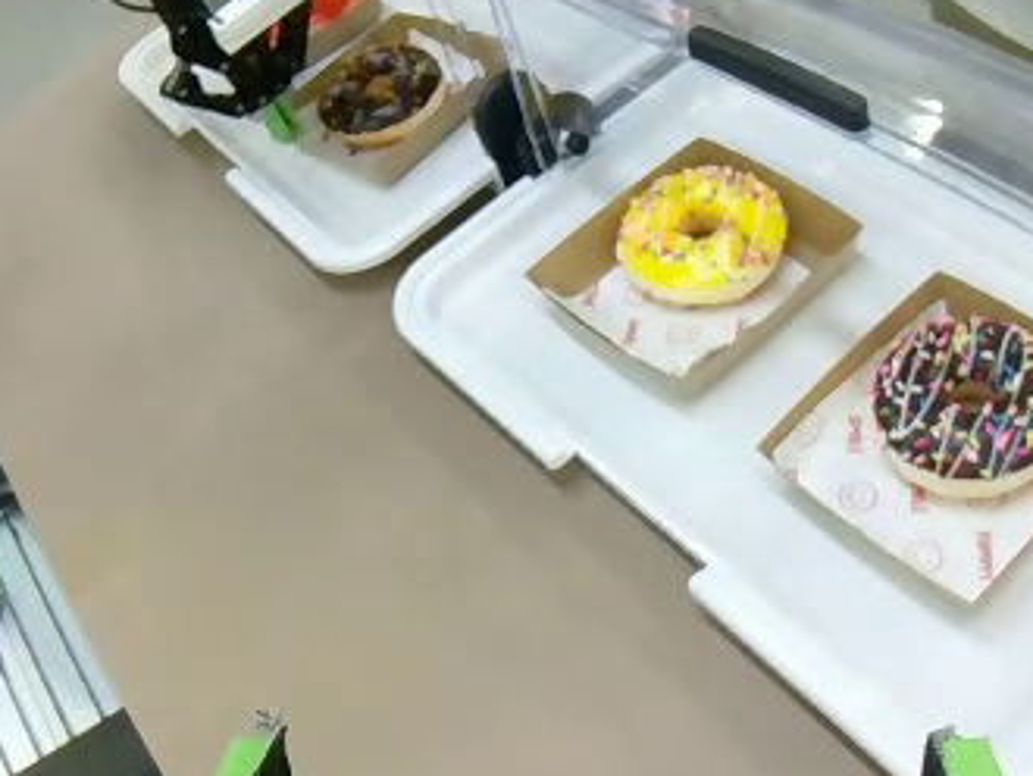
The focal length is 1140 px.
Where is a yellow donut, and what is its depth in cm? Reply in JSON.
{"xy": [705, 226], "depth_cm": 62.3}
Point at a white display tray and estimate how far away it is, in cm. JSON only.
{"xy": [1031, 671], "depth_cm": 44.7}
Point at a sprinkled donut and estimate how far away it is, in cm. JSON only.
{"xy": [968, 389], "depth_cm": 49.9}
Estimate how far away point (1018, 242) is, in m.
0.579
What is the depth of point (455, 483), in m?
0.604
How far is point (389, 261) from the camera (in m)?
0.719
